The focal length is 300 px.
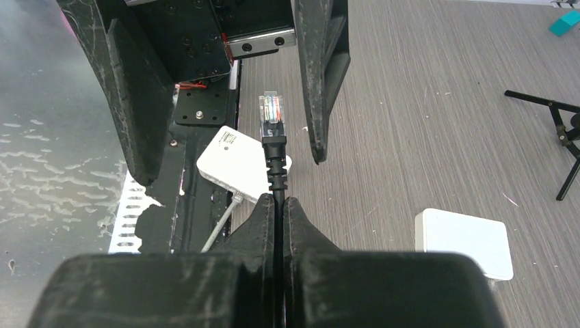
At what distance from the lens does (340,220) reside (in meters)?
0.37

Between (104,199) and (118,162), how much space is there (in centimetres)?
4.9

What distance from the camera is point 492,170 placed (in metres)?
0.42

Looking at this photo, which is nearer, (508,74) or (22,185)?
(22,185)

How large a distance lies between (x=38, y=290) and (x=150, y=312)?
1.251ft

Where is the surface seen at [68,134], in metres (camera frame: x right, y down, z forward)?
(-0.287, -0.043, 0.384)

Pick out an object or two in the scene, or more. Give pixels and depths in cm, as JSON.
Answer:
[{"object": "grey lead", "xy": [221, 222], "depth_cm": 33.7}, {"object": "plug", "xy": [271, 113], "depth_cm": 13.7}, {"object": "boot", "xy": [276, 161], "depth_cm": 13.6}]

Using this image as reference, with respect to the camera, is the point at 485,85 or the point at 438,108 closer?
the point at 438,108

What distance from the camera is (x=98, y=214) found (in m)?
0.34

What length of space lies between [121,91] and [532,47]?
69.9cm

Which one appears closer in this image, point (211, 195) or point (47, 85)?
point (211, 195)

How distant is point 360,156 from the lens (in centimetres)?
40.9

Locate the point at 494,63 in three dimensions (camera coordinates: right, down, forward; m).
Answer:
(0.367, -0.185, 0.516)

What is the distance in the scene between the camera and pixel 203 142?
0.40 m

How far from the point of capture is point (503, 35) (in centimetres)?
55.1

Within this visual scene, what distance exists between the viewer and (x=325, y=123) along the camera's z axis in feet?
0.40

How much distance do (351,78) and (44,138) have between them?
441 mm

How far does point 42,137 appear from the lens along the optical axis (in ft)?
1.24
